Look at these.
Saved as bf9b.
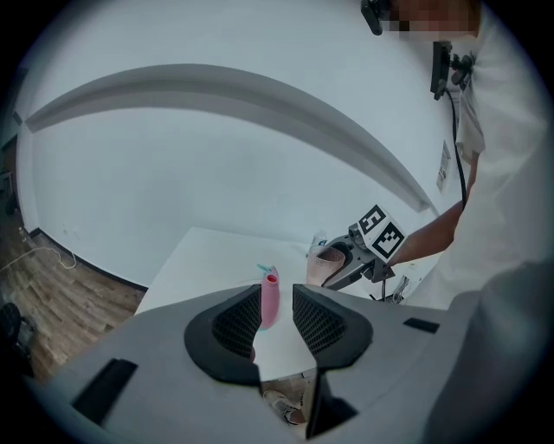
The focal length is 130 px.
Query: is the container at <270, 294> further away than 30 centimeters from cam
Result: No.
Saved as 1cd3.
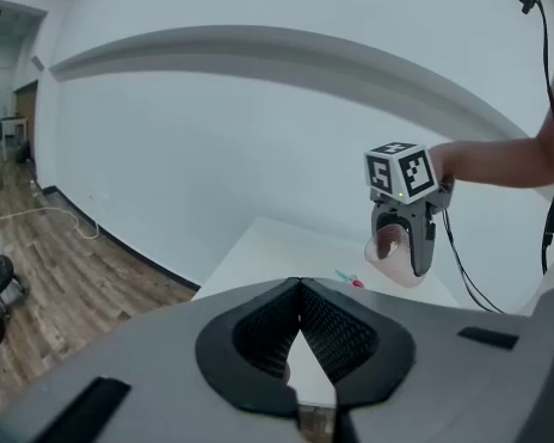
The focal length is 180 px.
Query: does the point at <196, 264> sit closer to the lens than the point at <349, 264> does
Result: No.
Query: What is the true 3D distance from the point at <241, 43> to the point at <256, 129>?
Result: 39.4 centimeters.
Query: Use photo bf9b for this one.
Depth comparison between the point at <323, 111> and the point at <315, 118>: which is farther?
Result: The point at <315, 118>.
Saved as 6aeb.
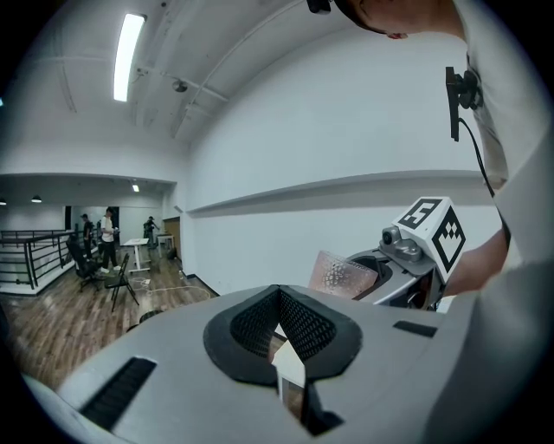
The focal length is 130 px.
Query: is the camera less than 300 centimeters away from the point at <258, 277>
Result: Yes.
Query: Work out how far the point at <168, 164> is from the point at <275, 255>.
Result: 304.9 centimeters.
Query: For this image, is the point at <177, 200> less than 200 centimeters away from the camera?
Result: No.
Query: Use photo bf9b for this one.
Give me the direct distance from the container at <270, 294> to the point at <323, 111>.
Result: 76.7 centimeters.
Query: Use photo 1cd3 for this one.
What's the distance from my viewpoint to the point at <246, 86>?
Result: 64.8 centimeters.
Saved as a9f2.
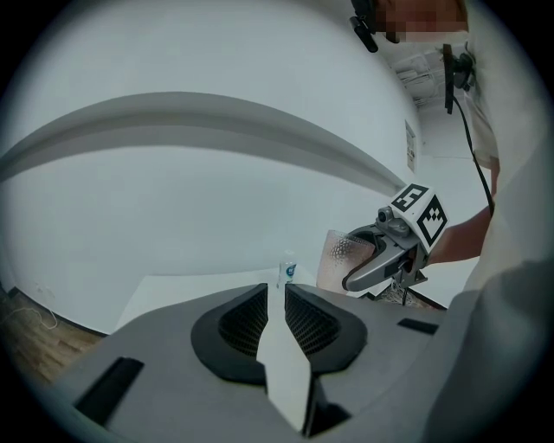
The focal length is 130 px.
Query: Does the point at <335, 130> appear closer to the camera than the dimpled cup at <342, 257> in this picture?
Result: No.
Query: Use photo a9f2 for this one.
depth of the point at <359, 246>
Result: 15.9 centimeters.
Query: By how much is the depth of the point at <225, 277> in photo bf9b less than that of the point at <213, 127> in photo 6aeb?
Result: 134.4 centimeters.
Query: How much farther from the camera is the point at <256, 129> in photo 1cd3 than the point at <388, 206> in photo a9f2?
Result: 53.0 centimeters.
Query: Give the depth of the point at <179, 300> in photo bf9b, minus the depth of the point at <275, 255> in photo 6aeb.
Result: -89.0 centimeters.
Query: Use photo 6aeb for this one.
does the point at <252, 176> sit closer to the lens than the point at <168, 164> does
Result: Yes.
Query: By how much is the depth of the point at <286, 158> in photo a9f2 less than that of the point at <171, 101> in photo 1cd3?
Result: 13.2 centimeters.
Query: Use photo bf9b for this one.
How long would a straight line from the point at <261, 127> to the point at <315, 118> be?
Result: 30.0 centimeters.
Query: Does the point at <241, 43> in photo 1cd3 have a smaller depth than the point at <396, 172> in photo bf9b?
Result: Yes.
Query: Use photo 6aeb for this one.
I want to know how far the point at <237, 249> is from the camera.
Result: 151.6 centimeters.
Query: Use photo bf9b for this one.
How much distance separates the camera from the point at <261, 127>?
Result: 55.6 centimeters.
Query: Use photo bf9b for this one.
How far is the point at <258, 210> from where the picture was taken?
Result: 71.4 centimeters.
